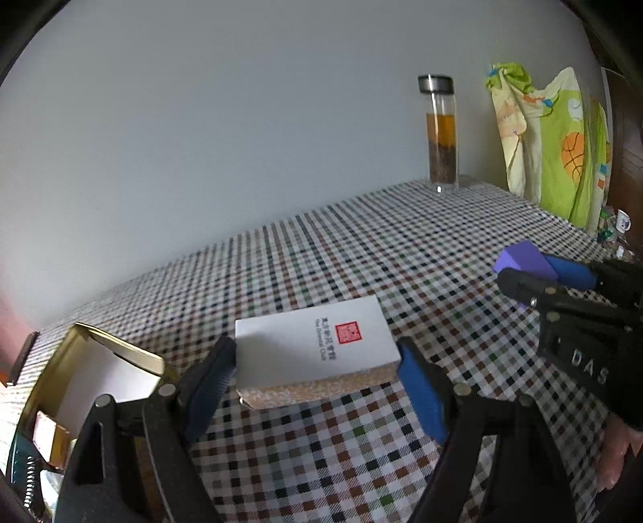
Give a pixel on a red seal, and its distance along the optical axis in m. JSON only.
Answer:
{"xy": [348, 332], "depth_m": 0.108}

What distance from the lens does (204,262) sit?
1.035 ft

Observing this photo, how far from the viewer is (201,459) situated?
0.365 feet

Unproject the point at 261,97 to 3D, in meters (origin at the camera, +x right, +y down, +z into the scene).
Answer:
(-0.074, -0.245, 0.270)

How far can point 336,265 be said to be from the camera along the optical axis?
25.4 cm

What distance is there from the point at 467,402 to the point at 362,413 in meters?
0.081

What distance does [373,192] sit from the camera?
405 mm

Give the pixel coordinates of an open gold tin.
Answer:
(84, 362)

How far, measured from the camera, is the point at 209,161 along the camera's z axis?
0.298 meters

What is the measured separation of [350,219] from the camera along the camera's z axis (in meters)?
0.334

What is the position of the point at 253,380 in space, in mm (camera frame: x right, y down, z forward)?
(-27, 46, 97)

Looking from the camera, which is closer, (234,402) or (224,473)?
(224,473)

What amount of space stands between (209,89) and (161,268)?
0.277 m

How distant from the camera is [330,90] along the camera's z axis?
0.291m

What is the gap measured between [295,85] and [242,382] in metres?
0.362

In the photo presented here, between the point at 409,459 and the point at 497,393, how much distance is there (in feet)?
0.232

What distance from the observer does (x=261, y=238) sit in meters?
0.337

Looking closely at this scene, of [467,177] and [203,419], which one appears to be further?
[467,177]

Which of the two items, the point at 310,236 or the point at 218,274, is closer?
the point at 218,274
